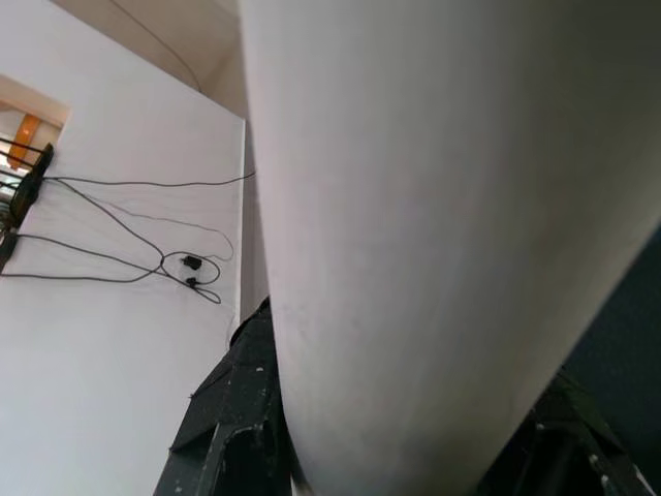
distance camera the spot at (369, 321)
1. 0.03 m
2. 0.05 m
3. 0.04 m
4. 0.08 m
2. 0.05 m
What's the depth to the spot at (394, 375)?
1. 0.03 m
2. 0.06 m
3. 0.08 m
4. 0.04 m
2. 0.06 m
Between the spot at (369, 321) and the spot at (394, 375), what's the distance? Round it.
0.01 m
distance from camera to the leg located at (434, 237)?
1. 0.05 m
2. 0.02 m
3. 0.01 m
1. 0.05 m
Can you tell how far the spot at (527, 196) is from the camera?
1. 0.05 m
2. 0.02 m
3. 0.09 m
1. 0.05 m
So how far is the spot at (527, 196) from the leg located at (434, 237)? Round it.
0.01 m
